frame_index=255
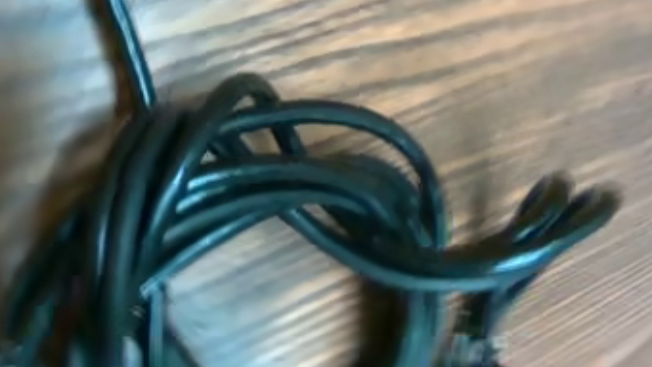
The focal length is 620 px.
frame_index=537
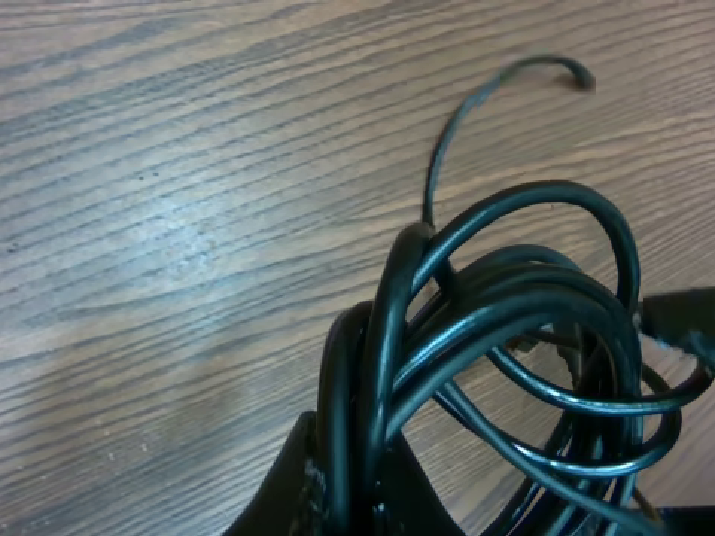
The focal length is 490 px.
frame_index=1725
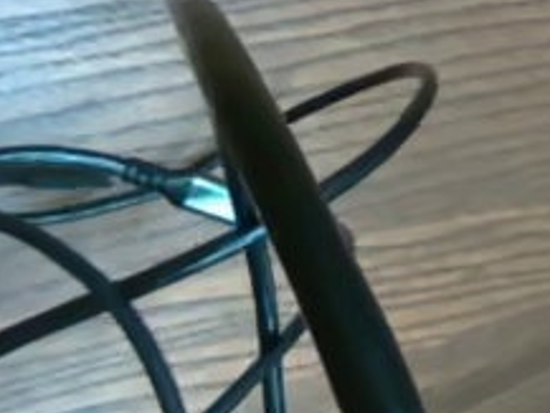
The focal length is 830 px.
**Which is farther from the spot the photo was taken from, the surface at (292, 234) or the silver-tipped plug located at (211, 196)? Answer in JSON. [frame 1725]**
{"answer": "silver-tipped plug located at (211, 196)"}

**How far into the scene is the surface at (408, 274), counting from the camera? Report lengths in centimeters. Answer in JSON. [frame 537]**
{"answer_cm": 8.6}

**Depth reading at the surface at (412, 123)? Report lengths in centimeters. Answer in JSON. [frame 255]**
{"answer_cm": 16.6}

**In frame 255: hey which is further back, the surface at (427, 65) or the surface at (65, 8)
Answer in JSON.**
{"answer": "surface at (427, 65)"}

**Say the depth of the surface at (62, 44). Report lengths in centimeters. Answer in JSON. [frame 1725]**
{"answer_cm": 29.5}

